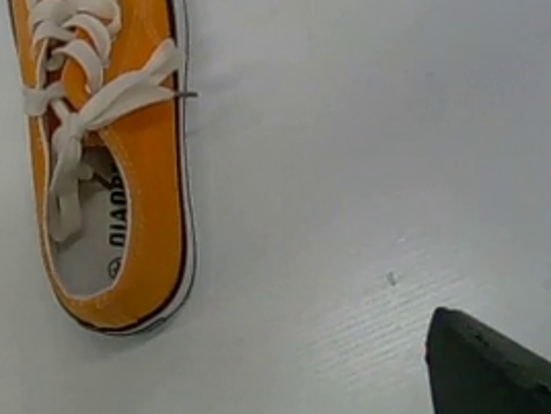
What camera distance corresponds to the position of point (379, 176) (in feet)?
1.296

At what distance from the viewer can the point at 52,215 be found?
0.343 meters

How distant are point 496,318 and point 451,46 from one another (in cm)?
13.6

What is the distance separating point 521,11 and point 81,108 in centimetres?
22.4

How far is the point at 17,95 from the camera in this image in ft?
1.381

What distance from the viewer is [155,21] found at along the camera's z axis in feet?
1.273

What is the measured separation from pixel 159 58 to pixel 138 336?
129 mm

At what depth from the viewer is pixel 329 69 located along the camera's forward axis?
413mm

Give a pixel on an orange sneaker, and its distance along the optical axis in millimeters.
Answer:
[97, 122], 339 millimeters

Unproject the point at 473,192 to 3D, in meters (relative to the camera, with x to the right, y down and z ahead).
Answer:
(0.093, -0.007, 0.389)

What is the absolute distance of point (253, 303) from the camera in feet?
1.252

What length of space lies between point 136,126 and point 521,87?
0.612 feet

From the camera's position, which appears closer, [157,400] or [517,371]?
[517,371]

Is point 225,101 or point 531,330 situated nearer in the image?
point 531,330

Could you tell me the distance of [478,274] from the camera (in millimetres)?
378

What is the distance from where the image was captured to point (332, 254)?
38.6 cm

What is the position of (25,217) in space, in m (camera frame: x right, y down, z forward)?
(-0.126, 0.005, 0.401)

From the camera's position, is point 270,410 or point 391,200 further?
point 391,200
